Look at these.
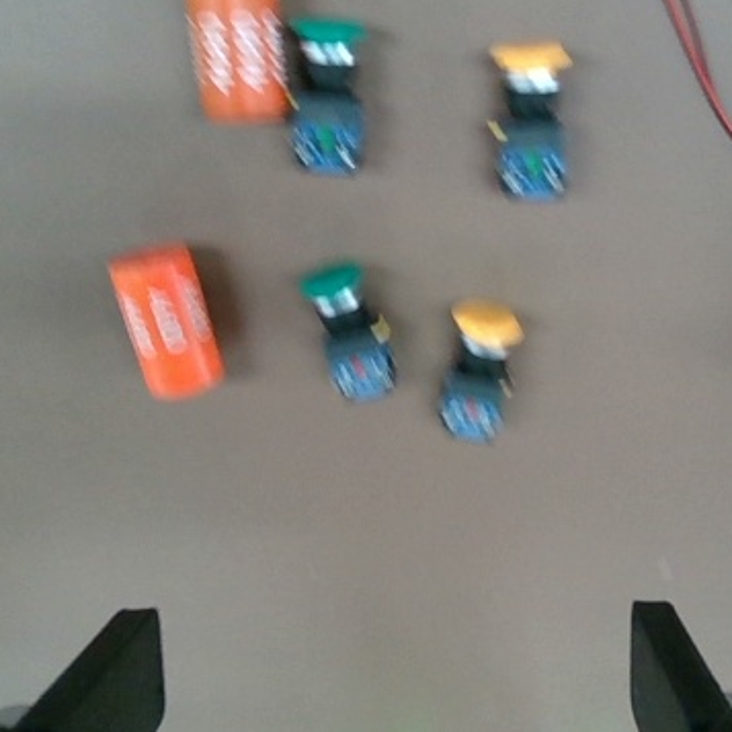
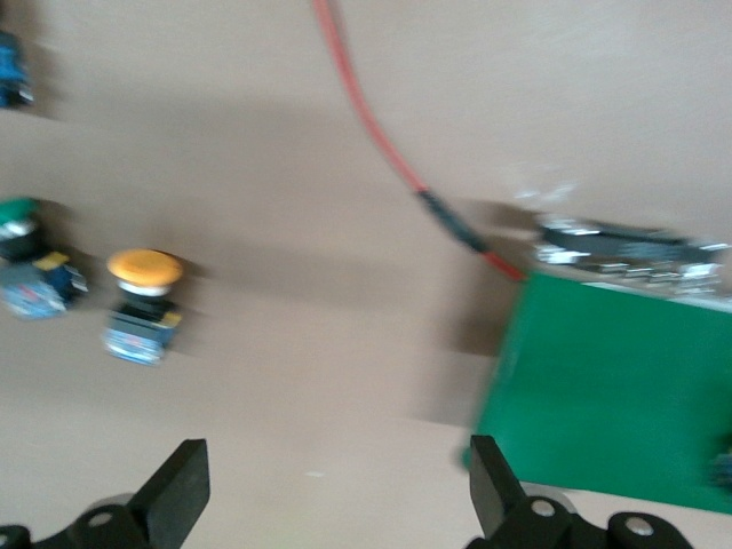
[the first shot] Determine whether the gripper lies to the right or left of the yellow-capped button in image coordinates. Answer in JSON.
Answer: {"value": "left"}
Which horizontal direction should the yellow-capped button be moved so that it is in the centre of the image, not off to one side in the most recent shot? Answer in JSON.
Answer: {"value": "right"}
